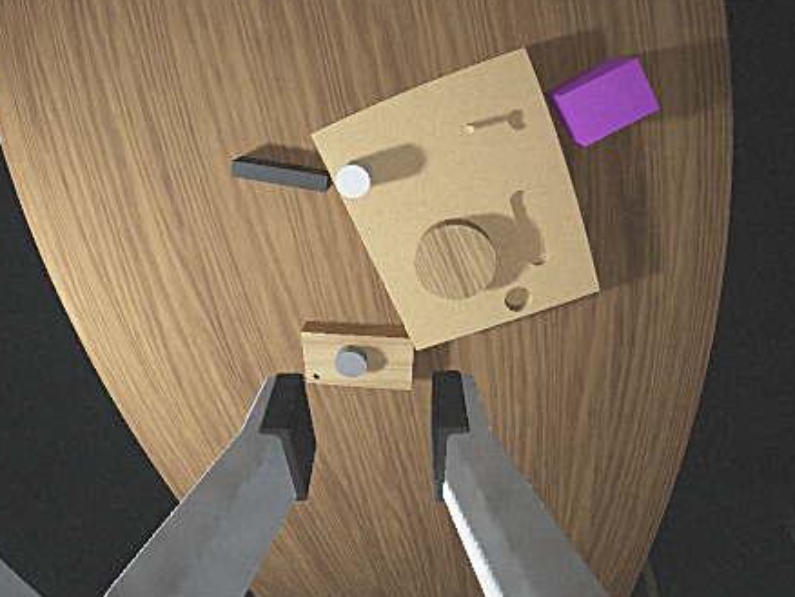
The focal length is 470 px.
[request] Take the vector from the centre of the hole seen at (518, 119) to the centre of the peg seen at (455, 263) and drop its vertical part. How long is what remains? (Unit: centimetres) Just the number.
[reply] 10
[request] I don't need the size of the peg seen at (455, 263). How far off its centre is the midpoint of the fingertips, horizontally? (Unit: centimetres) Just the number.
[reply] 5
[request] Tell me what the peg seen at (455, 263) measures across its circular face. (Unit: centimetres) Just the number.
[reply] 5
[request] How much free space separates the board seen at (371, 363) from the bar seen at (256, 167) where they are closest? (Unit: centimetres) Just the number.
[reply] 12
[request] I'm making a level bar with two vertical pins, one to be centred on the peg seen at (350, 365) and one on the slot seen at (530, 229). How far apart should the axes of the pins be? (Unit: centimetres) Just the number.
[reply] 18
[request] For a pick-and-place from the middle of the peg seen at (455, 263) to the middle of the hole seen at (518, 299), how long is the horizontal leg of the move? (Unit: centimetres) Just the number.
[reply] 6
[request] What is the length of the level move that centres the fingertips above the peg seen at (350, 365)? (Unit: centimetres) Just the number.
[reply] 15
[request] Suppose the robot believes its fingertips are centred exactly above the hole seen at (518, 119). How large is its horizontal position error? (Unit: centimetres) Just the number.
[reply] 8
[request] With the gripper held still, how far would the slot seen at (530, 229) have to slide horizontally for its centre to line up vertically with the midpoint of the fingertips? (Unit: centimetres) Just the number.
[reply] 8
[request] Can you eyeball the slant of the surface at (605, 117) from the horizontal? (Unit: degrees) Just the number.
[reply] 0
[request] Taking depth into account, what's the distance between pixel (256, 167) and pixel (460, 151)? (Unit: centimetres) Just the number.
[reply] 14
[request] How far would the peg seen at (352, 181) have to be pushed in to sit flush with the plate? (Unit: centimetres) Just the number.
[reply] 2
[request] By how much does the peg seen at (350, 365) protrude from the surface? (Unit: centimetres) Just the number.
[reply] 1
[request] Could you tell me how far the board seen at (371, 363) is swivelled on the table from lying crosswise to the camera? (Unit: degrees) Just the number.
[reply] 1
